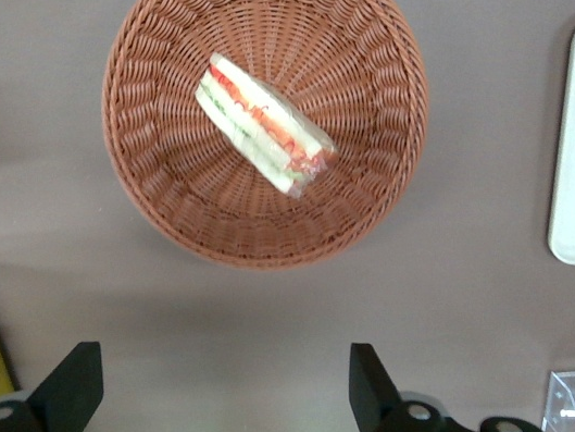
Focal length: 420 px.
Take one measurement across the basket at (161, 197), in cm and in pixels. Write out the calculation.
True size ≈ 28.9 cm
Edges: (102, 107), (426, 107)
Size in pixels = 426 − 102 = 324 px
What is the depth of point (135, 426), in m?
0.588
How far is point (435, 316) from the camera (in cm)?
51.0
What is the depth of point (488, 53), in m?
0.405
